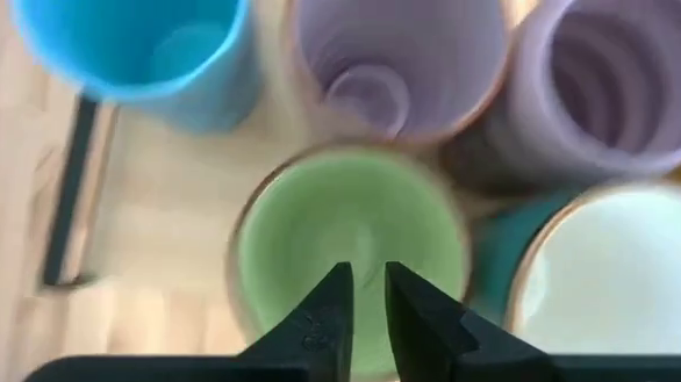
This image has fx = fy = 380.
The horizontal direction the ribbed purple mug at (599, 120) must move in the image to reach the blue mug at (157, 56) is left.
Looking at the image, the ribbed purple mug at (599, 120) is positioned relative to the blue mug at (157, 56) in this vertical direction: down.
